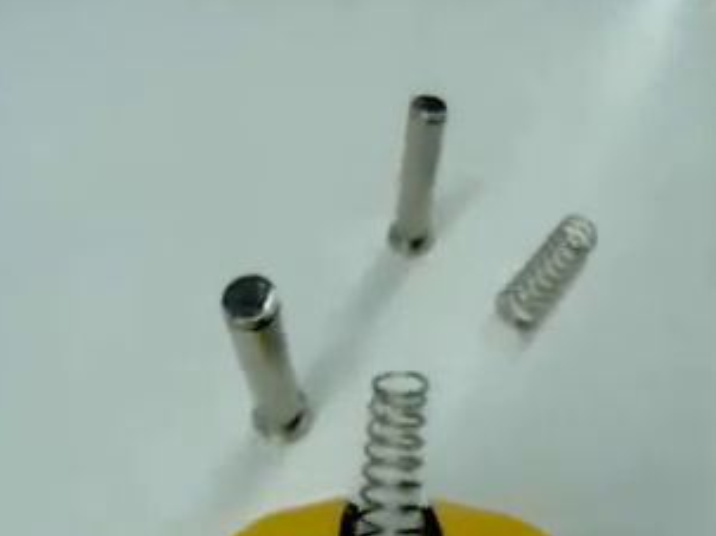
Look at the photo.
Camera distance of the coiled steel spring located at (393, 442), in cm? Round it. 13 cm
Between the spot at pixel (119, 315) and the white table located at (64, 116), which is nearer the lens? the spot at pixel (119, 315)
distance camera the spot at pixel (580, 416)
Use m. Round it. 0.14 m
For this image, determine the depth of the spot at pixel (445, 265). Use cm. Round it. 17 cm
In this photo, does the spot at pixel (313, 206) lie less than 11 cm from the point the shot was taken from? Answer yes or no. no
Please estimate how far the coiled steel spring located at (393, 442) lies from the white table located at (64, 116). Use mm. 241 mm
